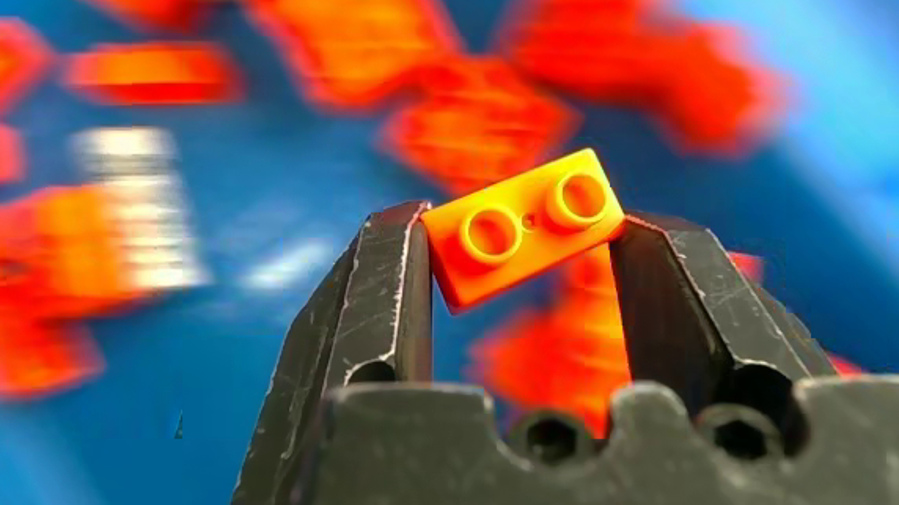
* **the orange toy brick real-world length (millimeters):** 30
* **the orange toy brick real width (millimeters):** 16
